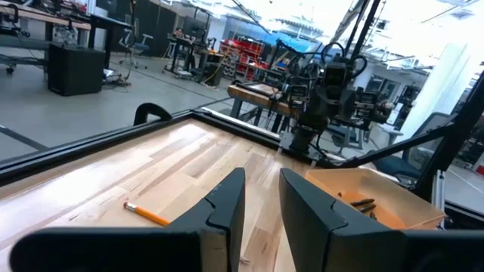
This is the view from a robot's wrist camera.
Q1. Which way is the pencil from the gripper, left or right?
A1. left

Q2. Say whether I should move up or down, in my camera's view, to point at the pencil.
A2. down

Q3. Tell me how much farther the gripper must advance to line up with the pencil. I need it in centimetres.
A3. 19.4

